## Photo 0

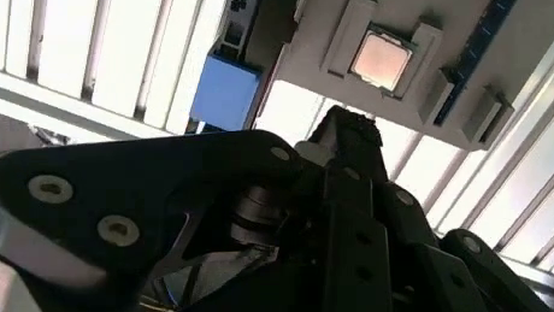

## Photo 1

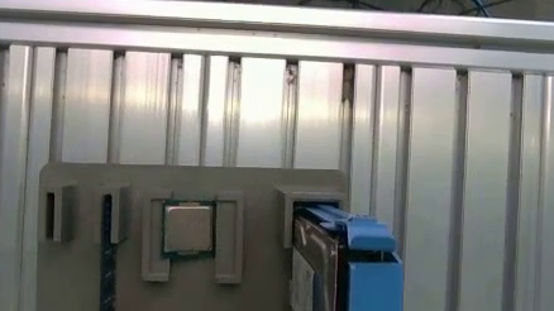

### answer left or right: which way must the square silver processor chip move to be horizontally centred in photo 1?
Right

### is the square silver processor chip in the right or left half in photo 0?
Right

